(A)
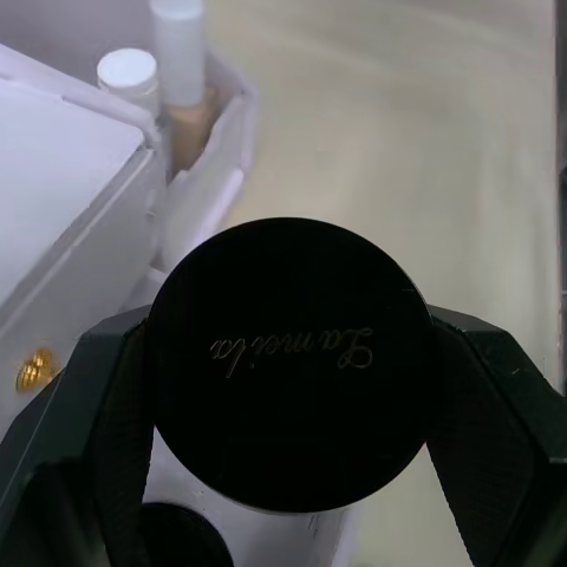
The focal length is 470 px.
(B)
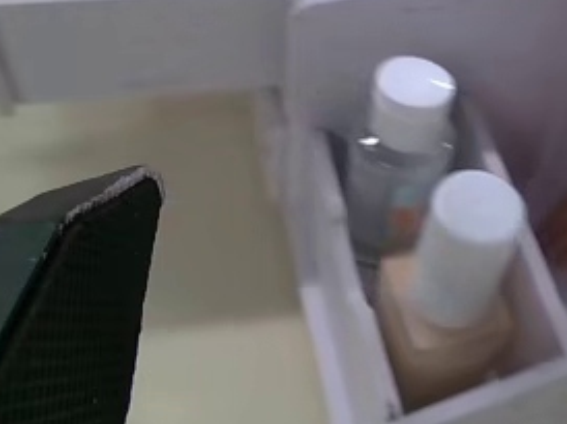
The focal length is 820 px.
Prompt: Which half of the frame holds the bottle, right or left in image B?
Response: Right

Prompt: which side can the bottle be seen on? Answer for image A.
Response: Left

